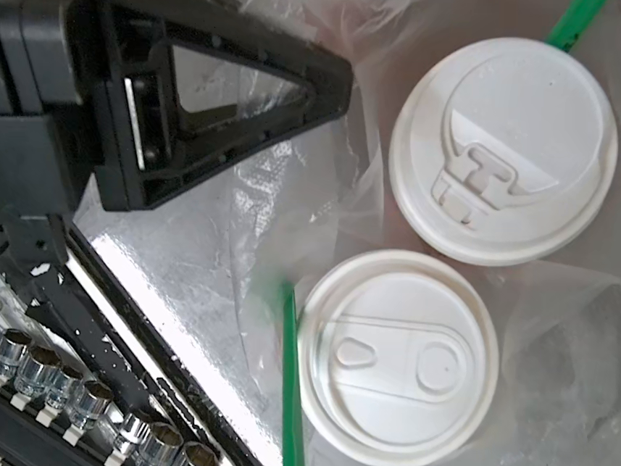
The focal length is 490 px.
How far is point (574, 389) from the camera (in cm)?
36.7
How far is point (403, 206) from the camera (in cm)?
21.8
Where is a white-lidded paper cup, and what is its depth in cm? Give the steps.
Position in the image: (506, 137)
Opposite edges: (390, 152), (617, 152)
Size in the image = 617 - 390 = 227 px
True size ≈ 9.0 cm
Distance = focal length · true size / size in the image = 490 · 9.0 / 227 = 19.4 cm
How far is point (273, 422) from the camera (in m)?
0.393
